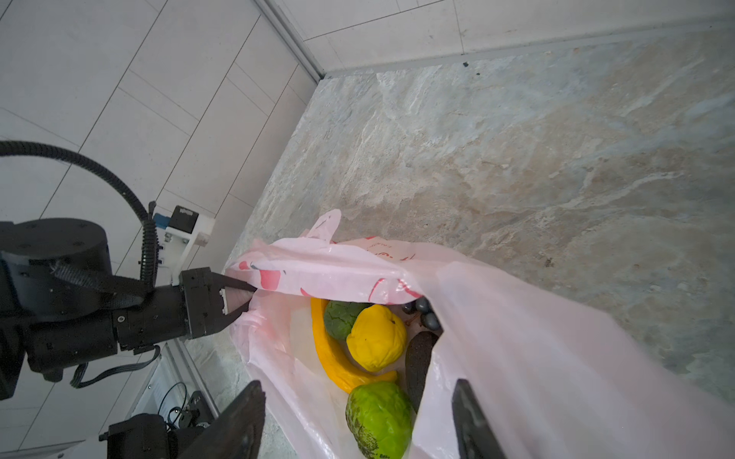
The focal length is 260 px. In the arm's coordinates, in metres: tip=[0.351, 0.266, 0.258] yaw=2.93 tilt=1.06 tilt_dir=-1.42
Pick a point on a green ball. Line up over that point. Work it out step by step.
Green ball: pixel (380, 416)
Where the gripper would land: (472, 392)
Gap right in the picture ~ -0.069 m
Gap up in the picture ~ -0.018 m
Picture right, in the arm's axes = (cos(yaw), sin(yaw)) = (cos(2.93), sin(2.93)) = (-0.978, 0.210)
Picture up, in the arm's axes = (-sin(yaw), cos(yaw)) = (-0.210, -0.978)
Move = gap right * picture right + gap up * picture up = -0.069 * (-0.978, 0.210) + (-0.018) * (-0.210, -0.978) = (0.071, 0.003) m
Goal = tip + move = (0.351, 0.266) + (0.071, 0.003) = (0.422, 0.269) m
Distance to move = sqrt(0.071**2 + 0.003**2) = 0.071 m
Already lined up (within 0.02 m)? 0.071 >= 0.02, so no
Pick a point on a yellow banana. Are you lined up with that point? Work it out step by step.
Yellow banana: pixel (334, 358)
Where the gripper would land: (472, 392)
Gap right in the picture ~ -0.145 m
Gap up in the picture ~ 0.037 m
Picture right, in the arm's axes = (cos(yaw), sin(yaw)) = (cos(2.93), sin(2.93)) = (-0.978, 0.210)
Picture up, in the arm's axes = (-sin(yaw), cos(yaw)) = (-0.210, -0.978)
Move = gap right * picture right + gap up * picture up = -0.145 * (-0.978, 0.210) + 0.037 * (-0.210, -0.978) = (0.134, -0.067) m
Goal = tip + move = (0.351, 0.266) + (0.134, -0.067) = (0.485, 0.199) m
Distance to move = sqrt(0.134**2 + (-0.067)**2) = 0.150 m
Lined up (within 0.02 m)? 0.150 >= 0.02, so no
